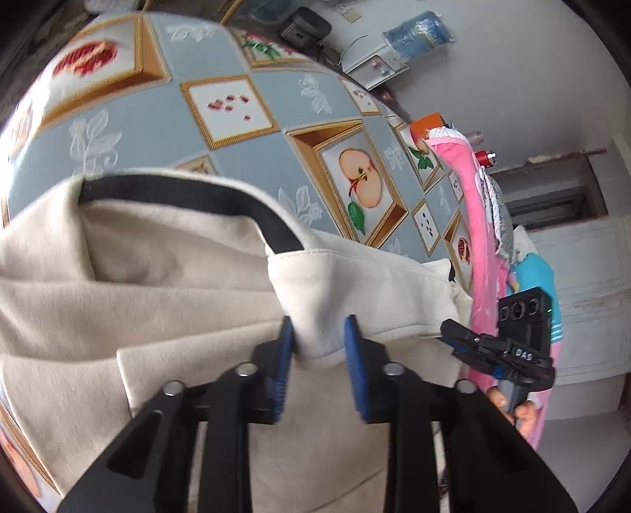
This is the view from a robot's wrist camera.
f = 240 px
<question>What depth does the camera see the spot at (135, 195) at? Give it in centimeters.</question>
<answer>~8.6 centimeters</answer>
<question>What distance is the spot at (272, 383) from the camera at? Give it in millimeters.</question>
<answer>~75 millimeters</answer>
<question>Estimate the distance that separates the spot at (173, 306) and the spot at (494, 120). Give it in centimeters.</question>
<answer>~245.9 centimeters</answer>
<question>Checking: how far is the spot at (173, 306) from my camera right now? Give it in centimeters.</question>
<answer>~9.5 centimeters</answer>
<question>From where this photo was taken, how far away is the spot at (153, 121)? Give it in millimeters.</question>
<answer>~107 millimeters</answer>
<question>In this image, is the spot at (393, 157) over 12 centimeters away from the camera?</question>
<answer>yes</answer>
